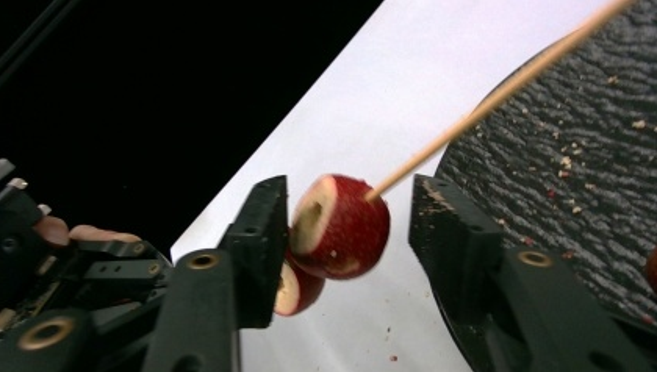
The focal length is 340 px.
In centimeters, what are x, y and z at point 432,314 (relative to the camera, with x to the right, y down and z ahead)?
(5.1, 6.3, 16.5)

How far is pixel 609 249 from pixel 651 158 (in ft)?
0.137

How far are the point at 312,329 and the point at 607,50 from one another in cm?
21.7

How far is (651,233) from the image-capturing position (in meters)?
0.119

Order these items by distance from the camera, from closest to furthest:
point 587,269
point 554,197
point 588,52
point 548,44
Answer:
point 587,269, point 554,197, point 588,52, point 548,44

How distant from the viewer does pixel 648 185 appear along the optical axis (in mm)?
128

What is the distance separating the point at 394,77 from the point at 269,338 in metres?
0.258

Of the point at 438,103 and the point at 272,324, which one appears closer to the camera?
the point at 272,324

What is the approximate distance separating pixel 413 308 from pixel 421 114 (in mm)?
155

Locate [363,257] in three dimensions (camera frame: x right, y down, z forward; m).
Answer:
(0.009, 0.019, 0.089)

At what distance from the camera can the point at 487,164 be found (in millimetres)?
174

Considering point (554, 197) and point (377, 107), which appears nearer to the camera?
point (554, 197)

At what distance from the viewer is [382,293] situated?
192 mm

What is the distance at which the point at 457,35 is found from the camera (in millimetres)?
303

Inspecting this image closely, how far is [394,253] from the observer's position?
20.3 centimetres

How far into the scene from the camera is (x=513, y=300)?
2.34 inches

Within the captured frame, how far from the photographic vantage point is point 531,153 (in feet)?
0.541
